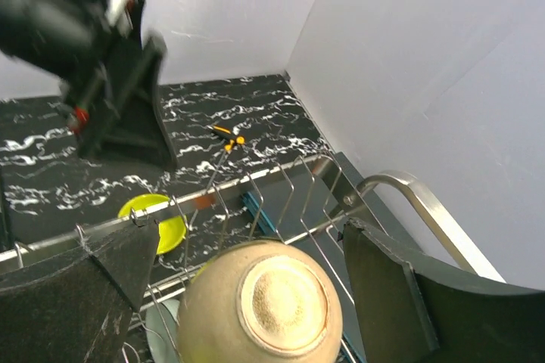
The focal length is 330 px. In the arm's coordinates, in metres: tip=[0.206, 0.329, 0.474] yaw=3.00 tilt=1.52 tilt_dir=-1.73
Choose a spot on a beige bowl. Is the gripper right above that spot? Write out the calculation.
Beige bowl: at (259, 311)
Going straight down, the gripper lands at: (221, 277)
Error right in the picture ≈ 0.022 m
Error up in the picture ≈ -0.022 m
Picture right, in the arm's axes = (cos(yaw), sin(yaw)) = (cos(3.00), sin(3.00)) = (-0.990, 0.141)
Picture up, in the arm's axes = (-sin(yaw), cos(yaw)) = (-0.141, -0.990)
Move = error right · picture right + error up · picture up = 0.022 · (-0.990, 0.141) + (-0.022) · (-0.141, -0.990) = (-0.019, 0.025) m
Goal = tip + move = (0.206, 0.329) + (-0.019, 0.025) = (0.187, 0.354) m
Length of the move = √((-0.019)² + 0.025²) = 0.031 m
Lined up (within 0.02 m)? 0.031 ≥ 0.02, so no
